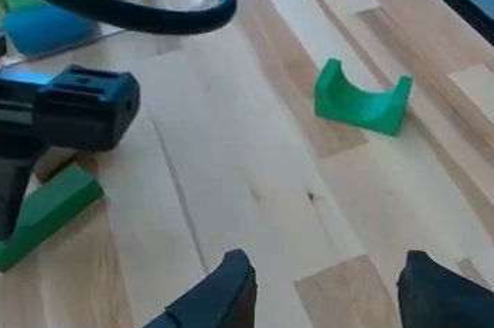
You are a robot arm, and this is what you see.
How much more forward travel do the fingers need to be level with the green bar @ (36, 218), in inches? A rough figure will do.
6 inches
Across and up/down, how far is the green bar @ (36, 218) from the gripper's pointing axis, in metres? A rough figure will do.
Left by 0.15 metres, then down by 0.05 metres
